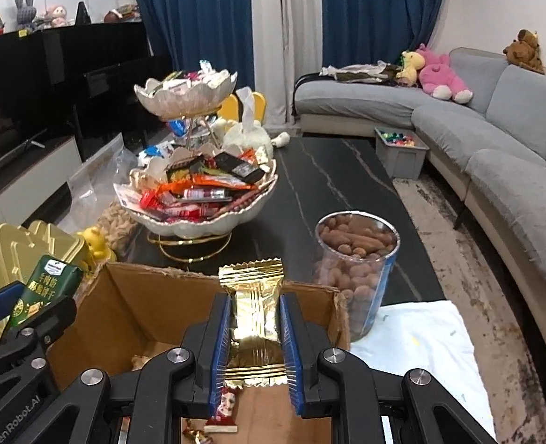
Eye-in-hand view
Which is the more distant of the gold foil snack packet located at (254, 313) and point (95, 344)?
Probably point (95, 344).

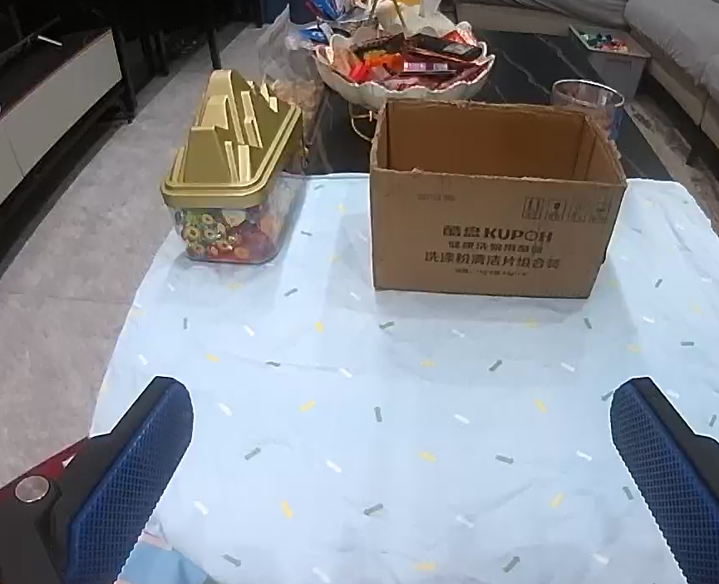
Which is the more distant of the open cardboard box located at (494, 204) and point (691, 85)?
Probably point (691, 85).

